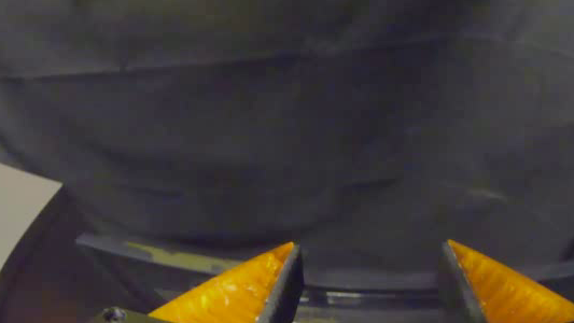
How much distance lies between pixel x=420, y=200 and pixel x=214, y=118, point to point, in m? Roughly 0.47 m.
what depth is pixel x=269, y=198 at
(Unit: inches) Somewhere near 30 in.
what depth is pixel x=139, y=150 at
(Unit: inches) Close to 28 in.
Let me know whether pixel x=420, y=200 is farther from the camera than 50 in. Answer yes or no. no
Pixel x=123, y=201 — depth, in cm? It's 84 cm away.
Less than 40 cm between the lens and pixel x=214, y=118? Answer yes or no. no
